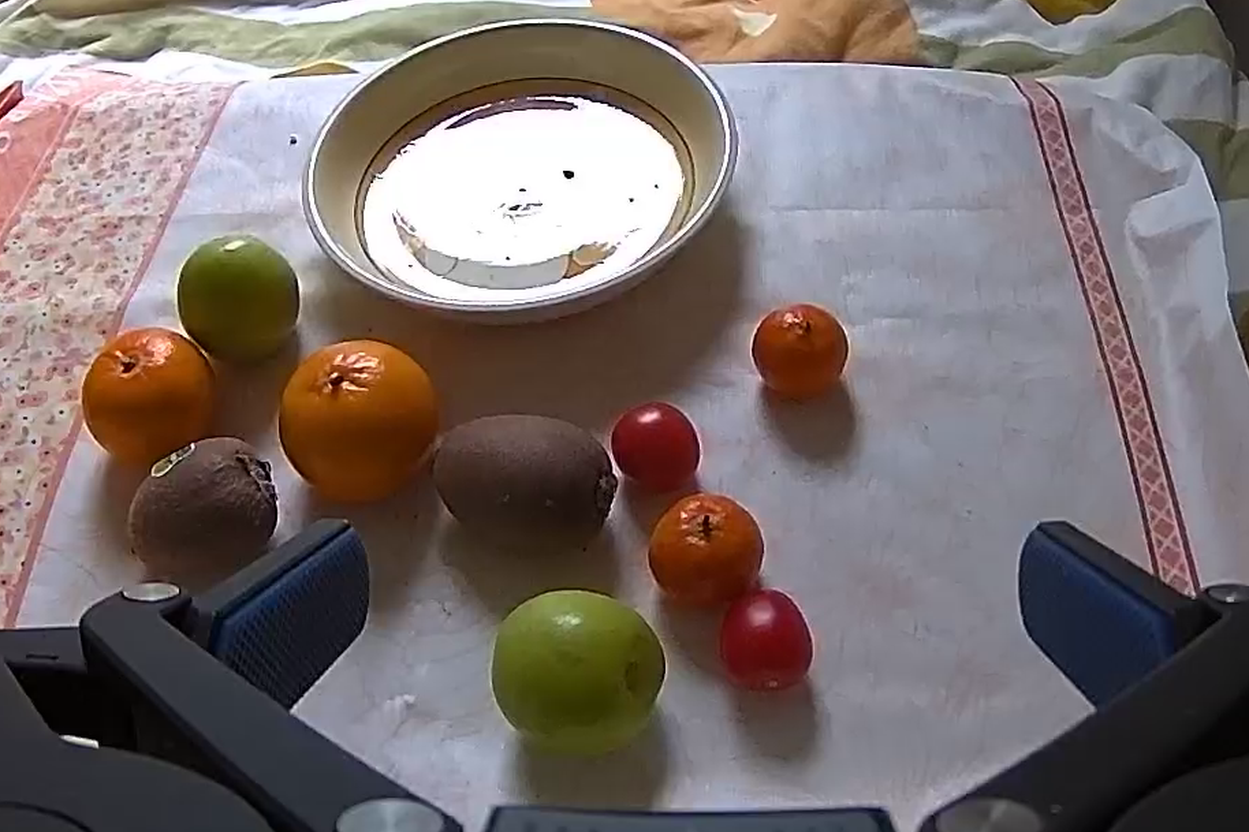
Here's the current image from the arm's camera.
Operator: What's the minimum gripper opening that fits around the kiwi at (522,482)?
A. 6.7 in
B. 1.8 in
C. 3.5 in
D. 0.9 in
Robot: B.
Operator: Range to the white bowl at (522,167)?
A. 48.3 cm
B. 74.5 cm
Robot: A.
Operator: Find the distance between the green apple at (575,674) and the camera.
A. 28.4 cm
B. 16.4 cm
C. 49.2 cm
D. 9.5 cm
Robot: A.
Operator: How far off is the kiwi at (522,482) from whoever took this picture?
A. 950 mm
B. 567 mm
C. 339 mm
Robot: C.
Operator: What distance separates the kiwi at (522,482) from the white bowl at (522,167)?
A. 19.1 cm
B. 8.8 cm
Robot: A.
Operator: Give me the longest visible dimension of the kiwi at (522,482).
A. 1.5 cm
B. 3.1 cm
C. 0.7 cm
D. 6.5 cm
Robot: D.
